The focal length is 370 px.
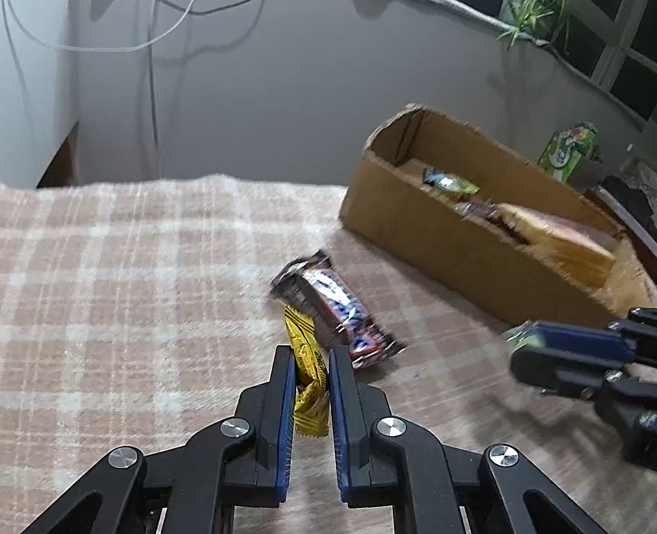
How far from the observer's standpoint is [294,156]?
0.690 meters

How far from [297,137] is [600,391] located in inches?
25.50

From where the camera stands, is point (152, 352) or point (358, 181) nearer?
point (152, 352)

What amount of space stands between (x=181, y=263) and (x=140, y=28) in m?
0.489

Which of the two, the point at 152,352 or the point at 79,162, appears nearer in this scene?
the point at 152,352

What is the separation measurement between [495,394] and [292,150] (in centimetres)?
59.7

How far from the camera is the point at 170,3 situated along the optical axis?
0.414 metres

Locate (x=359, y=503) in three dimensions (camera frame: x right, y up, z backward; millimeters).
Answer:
(7, -50, -66)

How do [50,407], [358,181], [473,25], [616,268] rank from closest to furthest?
[50,407] < [358,181] < [616,268] < [473,25]

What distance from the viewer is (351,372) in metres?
0.102

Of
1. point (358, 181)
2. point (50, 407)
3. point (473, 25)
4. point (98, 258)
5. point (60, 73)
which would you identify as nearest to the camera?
point (50, 407)

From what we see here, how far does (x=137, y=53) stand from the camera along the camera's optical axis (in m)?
0.461

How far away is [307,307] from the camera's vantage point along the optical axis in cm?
18.8

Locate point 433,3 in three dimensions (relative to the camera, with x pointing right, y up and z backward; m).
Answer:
(0.195, 0.471, -0.512)

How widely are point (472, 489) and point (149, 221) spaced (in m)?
0.221

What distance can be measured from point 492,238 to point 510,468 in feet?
0.515

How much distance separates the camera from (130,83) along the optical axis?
494 mm

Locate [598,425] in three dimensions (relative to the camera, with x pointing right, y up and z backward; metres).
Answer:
(0.194, -0.113, -0.190)

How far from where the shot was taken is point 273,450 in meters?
0.074

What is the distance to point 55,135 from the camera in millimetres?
413

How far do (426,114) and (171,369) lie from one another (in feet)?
1.028

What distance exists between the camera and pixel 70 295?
159mm

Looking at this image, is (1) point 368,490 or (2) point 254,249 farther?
(2) point 254,249
